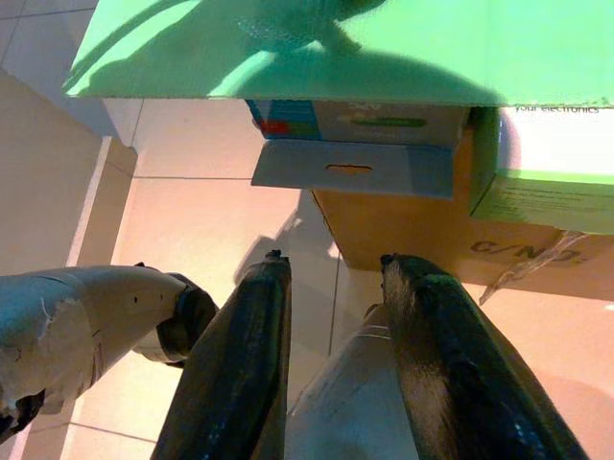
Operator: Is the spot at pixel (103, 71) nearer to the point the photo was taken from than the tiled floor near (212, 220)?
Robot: yes
